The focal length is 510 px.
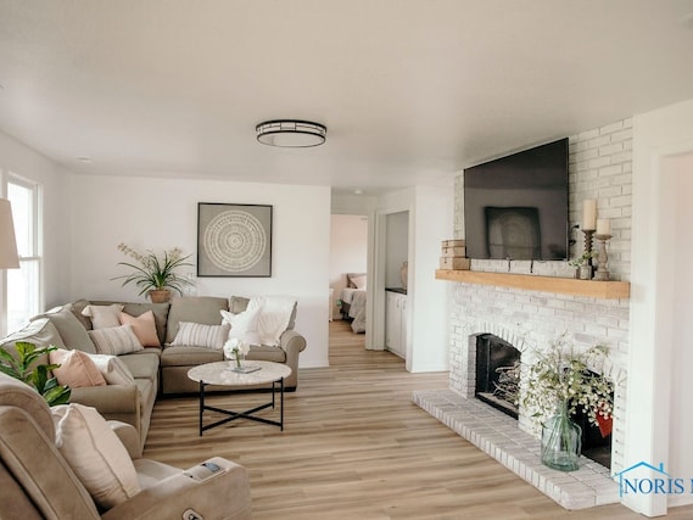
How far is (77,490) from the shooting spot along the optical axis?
159 cm

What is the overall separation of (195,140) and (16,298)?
2194 millimetres

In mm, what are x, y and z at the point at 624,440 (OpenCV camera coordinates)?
(1753, 1137, 3185)

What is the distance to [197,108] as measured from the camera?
311cm

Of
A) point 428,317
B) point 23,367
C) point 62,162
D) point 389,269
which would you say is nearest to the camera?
point 23,367

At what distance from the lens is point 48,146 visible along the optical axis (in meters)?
4.41

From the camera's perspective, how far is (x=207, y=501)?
2007 mm

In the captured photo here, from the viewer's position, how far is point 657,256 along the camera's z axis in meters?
2.95

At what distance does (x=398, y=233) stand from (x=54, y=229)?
4583 mm

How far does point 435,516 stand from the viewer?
2930 millimetres

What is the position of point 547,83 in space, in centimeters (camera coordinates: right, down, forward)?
(100, -88, 252)

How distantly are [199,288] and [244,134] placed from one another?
3002 mm

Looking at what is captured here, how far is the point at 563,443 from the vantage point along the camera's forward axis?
11.1 ft

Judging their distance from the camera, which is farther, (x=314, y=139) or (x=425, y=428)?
(x=425, y=428)

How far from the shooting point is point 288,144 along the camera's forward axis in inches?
142

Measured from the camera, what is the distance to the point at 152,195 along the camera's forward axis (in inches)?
242

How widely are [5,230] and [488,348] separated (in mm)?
4073

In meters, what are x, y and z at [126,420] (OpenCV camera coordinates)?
(-1.39, 1.02, 3.27)

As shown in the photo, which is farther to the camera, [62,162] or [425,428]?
[62,162]

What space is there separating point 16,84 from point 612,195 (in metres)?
3.57

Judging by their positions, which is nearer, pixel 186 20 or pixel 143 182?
pixel 186 20

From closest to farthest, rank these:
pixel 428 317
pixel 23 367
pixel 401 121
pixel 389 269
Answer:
pixel 23 367 < pixel 401 121 < pixel 428 317 < pixel 389 269

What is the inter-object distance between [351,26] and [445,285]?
4955 mm
